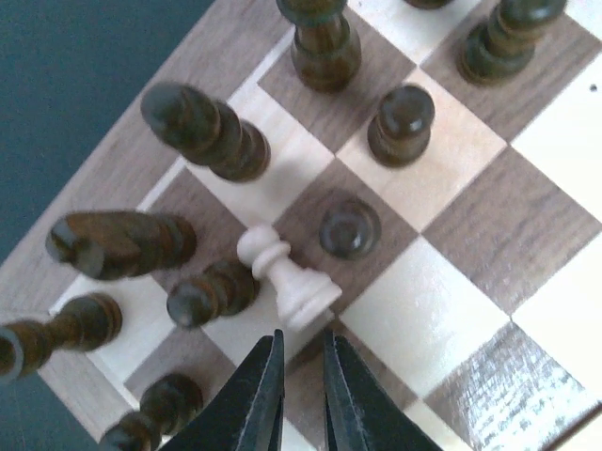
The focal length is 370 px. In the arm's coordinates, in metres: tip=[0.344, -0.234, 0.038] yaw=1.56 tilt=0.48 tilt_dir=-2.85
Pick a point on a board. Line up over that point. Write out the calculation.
Board: at (471, 310)
Spot straight below the gripper: (307, 350)
Gap right in the picture ≈ 0.042 m
Gap up in the picture ≈ 0.012 m
Picture right, in the arm's axes = (cos(yaw), sin(yaw)) = (cos(1.56), sin(1.56)) = (0.011, 1.000)
Picture up, in the arm's axes = (-sin(yaw), cos(yaw)) = (-1.000, 0.011)
Move = gap right · picture right + gap up · picture up = 0.042 · (0.011, 1.000) + 0.012 · (-1.000, 0.011) = (-0.012, 0.042) m
Goal = tip + move = (0.344, -0.234) + (-0.012, 0.042) = (0.332, -0.192) m
Length of the move = √((-0.012)² + 0.042²) = 0.044 m
Lined up already (within 0.02 m)? 0.044 ≥ 0.02, so no
